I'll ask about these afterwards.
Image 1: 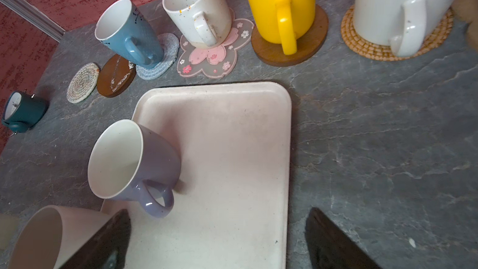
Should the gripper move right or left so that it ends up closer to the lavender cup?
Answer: left
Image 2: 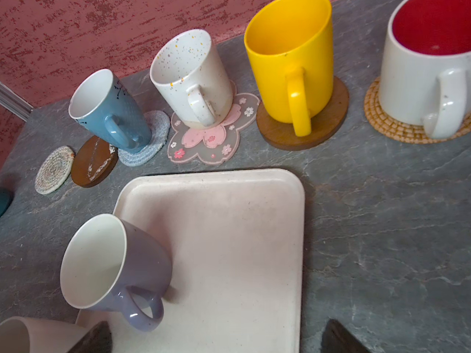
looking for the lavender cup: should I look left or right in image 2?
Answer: left
